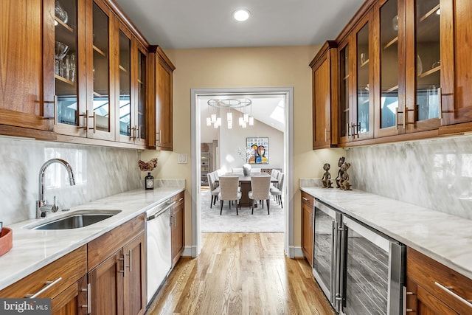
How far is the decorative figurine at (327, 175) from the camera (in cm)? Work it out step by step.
Edge pixels: (325, 163), (327, 188)
Actual span ≈ 30.7 cm
Span in pixels = √((327 - 325)² + (188 - 163)²) = 25 px
Focal length ≈ 250 px
Distance from the camera = focal length × actual span / span in pixels = 250 × 30.7 / 25 = 307.0 cm
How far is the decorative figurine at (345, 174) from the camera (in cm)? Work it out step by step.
Edge pixels: (344, 162), (345, 190)
Actual span ≈ 31.3 cm
Span in pixels = √((345 - 344)² + (190 - 162)²) = 28 px
Distance from the camera = focal length × actual span / span in pixels = 250 × 31.3 / 28 = 279.5 cm
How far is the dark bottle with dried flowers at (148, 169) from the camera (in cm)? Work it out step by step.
Edge pixels: (151, 158), (151, 189)
Actual span ≈ 37.2 cm
Span in pixels = 189 - 158 = 31 px
Distance from the camera = focal length × actual span / span in pixels = 250 × 37.2 / 31 = 300.0 cm
